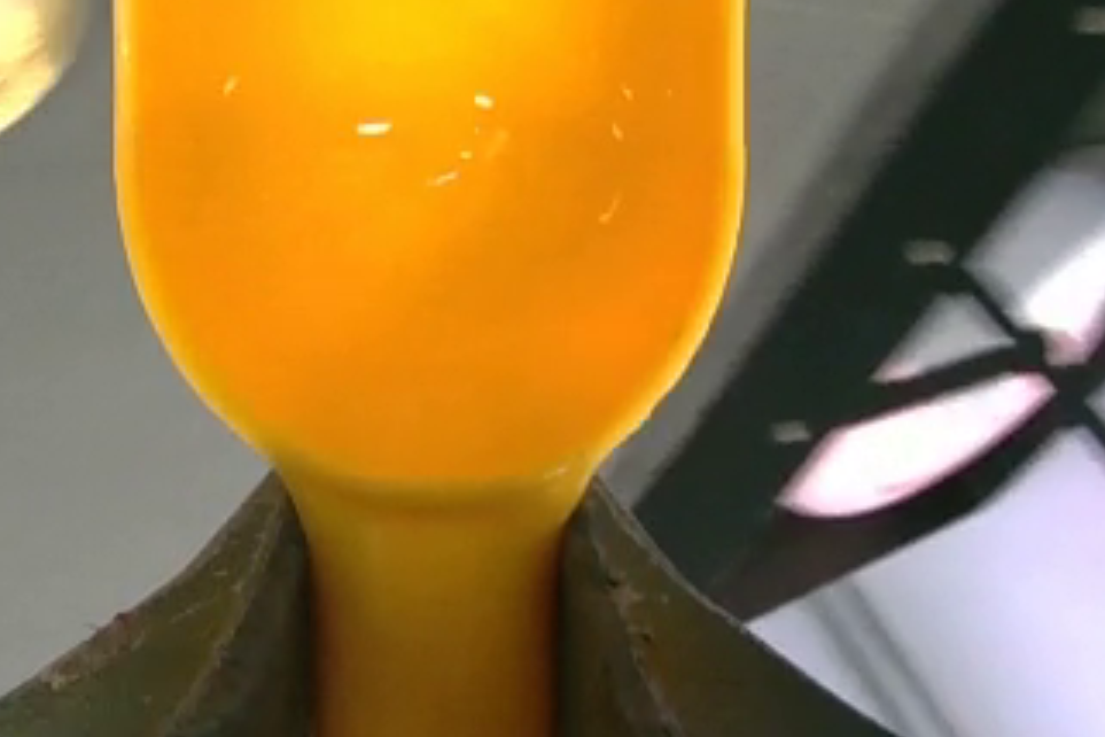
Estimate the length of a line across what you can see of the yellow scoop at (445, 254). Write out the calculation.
Real span ~ 5.3 cm
Endpoints: (129, 254), (731, 254)
Span in pixels = 731 - 129 = 602 px
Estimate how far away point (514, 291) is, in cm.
11.1
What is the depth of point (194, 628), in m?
0.09
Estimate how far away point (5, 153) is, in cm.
32.4
